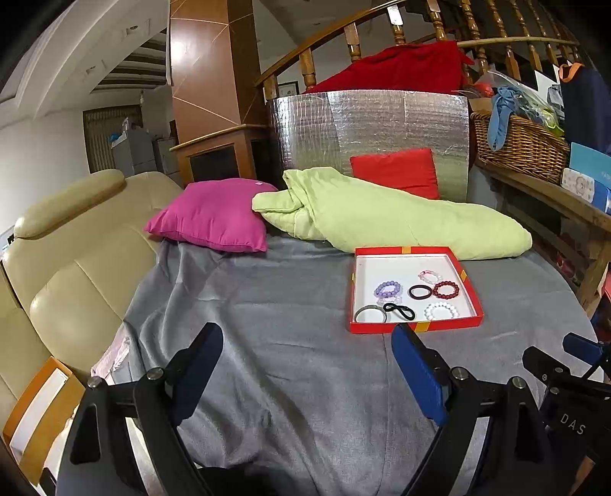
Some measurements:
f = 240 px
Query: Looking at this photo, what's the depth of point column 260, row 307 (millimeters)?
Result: 509 mm
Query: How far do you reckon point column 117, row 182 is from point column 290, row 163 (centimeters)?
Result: 84.4 cm
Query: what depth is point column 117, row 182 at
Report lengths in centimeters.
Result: 65.0 cm
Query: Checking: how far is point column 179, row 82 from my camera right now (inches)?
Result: 31.0 in
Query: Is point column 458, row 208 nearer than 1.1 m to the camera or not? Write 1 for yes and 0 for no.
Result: 1
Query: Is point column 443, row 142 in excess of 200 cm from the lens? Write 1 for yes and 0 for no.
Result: 0
